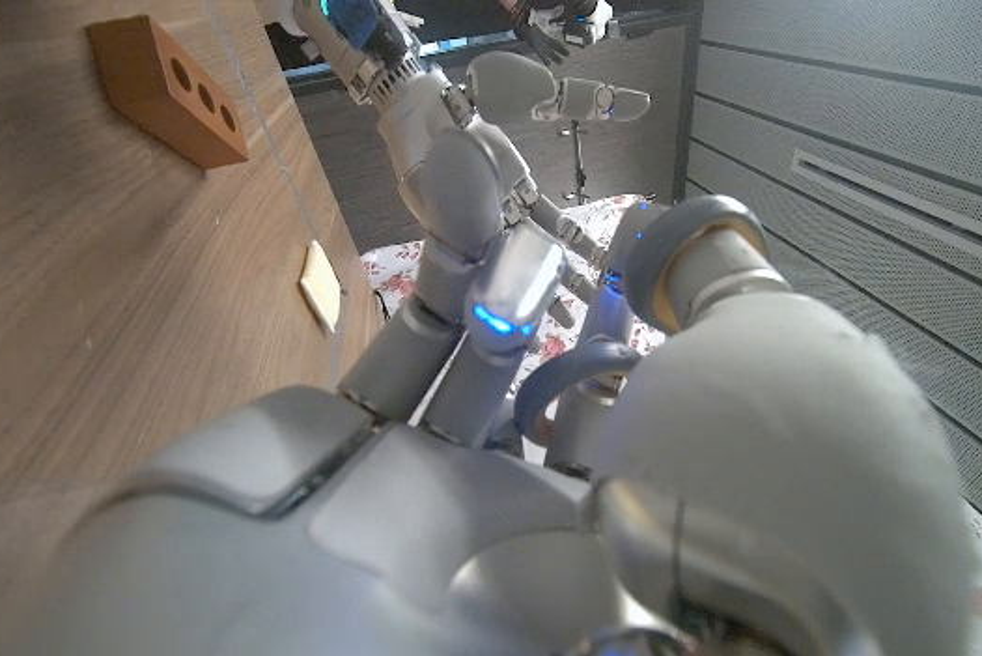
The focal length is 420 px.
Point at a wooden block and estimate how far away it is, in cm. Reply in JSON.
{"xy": [163, 92], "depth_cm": 29.3}
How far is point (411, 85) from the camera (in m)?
0.288
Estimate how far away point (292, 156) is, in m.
0.636
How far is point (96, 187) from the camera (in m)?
0.256
